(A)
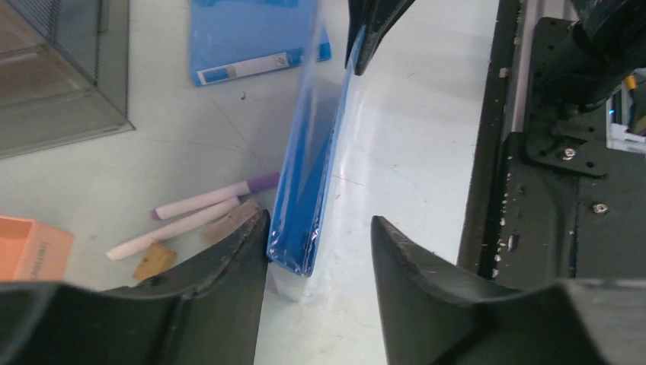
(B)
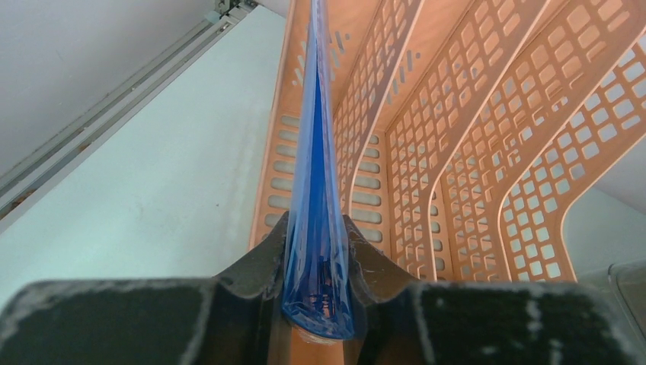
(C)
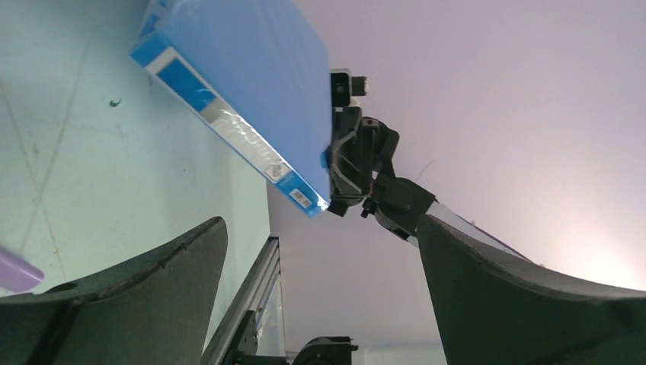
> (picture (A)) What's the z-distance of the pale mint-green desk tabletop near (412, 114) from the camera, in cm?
34.2 cm.
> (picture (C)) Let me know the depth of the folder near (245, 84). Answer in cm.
19.7 cm.
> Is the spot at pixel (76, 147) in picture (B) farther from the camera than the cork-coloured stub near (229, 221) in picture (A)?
Yes.
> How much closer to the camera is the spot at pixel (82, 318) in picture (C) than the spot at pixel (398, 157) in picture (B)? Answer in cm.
34.2 cm.
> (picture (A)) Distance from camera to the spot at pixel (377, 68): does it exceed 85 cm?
No.
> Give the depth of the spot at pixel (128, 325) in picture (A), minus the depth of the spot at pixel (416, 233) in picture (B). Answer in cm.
-27.9 cm.
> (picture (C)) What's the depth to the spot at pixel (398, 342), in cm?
72.8 cm.
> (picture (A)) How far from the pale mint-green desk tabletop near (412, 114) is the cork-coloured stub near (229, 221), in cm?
21.2 cm.
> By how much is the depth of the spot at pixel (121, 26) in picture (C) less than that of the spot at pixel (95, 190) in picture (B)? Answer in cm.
11.7 cm.
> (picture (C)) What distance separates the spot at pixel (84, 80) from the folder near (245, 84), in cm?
8.9 cm.
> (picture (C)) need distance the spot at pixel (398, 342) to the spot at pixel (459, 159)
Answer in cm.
42.7 cm.
